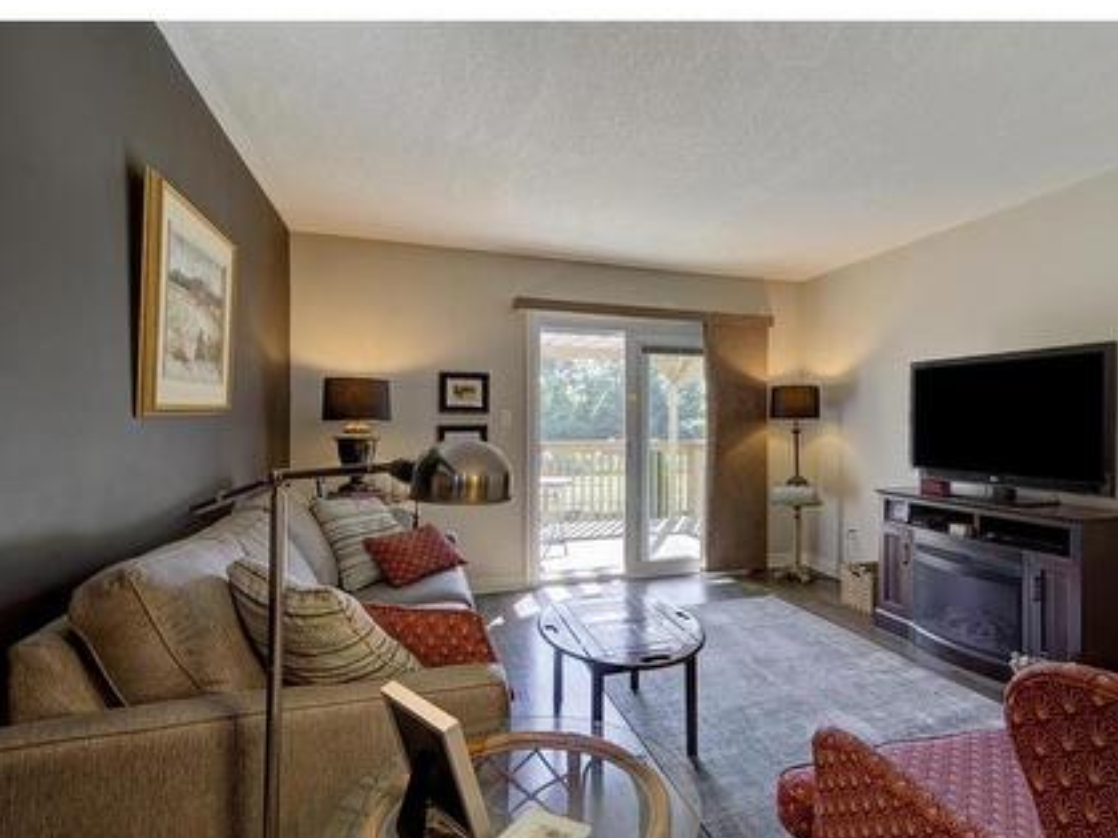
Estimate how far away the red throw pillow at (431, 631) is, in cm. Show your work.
Edges: (364, 606), (498, 660)
Actual size ~ 34.9 cm
Size in the image = sqrt((498 - 364)**2 + (660 - 606)**2) = 144 px
Focal length ~ 640 px
Depth = focal length * actual size / size in the image = 640 * 34.9 / 144 = 155.1 cm
